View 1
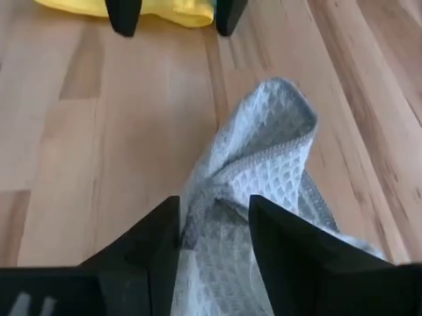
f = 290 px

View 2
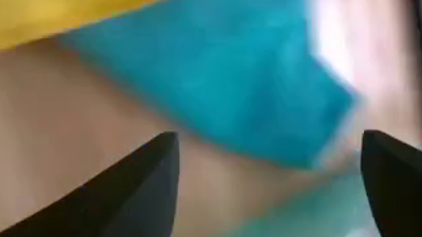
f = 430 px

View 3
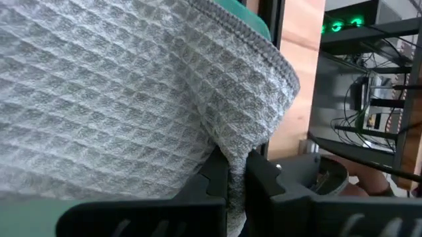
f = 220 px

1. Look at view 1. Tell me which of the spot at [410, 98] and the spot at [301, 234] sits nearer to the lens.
the spot at [301, 234]
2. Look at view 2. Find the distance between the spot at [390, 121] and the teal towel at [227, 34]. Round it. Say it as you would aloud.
twenty-seven centimetres
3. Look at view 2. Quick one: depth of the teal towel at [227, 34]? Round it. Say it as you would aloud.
twenty-two centimetres
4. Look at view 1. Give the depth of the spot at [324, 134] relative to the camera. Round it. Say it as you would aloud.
twenty centimetres
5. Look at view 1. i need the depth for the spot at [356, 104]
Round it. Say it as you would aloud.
twenty-one centimetres
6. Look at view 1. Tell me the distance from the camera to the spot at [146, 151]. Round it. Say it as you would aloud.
nineteen centimetres
